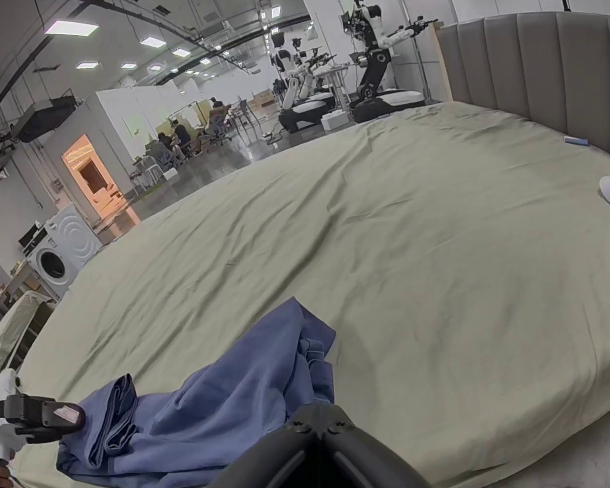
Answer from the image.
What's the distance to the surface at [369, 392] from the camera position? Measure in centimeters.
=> Roughly 21.5 centimeters
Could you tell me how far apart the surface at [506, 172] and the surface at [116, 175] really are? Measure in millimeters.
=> Roughly 8349 millimeters
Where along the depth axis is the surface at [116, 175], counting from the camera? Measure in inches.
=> Roughly 252.2 inches
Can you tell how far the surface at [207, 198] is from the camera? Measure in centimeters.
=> Roughly 95.9 centimeters
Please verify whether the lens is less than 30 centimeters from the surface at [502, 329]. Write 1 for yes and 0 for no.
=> 1
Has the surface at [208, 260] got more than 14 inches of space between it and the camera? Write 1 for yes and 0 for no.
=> 1
